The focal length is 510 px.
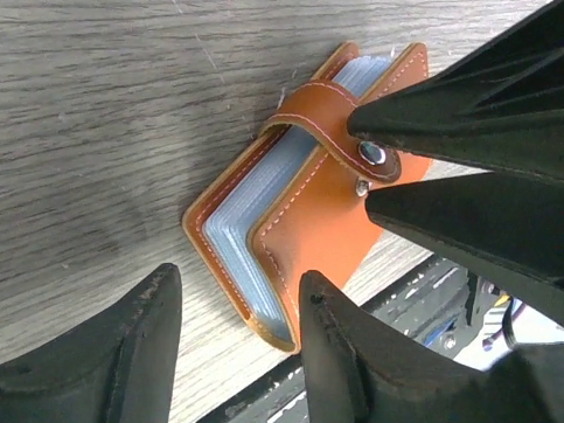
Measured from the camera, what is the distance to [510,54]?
0.469ft

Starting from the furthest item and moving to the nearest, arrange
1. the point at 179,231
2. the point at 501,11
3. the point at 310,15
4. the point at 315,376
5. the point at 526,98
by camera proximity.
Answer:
1. the point at 501,11
2. the point at 310,15
3. the point at 179,231
4. the point at 526,98
5. the point at 315,376

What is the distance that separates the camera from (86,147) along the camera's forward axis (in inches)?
5.05

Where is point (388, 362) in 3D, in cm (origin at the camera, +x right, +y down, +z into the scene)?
(1.6, 2.3, 7.8)

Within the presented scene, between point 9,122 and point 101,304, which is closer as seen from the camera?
point 9,122

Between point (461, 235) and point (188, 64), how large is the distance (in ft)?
0.302

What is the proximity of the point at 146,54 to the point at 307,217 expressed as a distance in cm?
6.7

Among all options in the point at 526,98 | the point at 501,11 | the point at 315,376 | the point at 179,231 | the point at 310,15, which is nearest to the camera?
the point at 315,376

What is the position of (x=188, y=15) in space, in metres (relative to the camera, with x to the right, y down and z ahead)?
(-0.027, -0.056, 0.143)

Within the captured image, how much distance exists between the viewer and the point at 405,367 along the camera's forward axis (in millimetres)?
75

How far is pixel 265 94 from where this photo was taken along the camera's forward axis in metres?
0.175

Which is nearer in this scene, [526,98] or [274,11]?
[526,98]

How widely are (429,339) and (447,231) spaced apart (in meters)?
0.232

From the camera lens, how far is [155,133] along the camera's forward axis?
0.144 m

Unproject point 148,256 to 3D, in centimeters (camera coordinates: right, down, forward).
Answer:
(-4.1, 1.4, 15.3)

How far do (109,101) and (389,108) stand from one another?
79 mm

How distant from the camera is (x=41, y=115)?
0.117 meters

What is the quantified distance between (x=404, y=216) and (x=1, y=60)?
117 mm

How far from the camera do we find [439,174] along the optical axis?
0.956 ft

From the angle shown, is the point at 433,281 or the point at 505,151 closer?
the point at 505,151

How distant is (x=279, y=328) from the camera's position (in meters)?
0.181

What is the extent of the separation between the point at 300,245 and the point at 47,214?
7.4cm

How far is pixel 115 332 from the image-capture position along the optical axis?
0.298ft
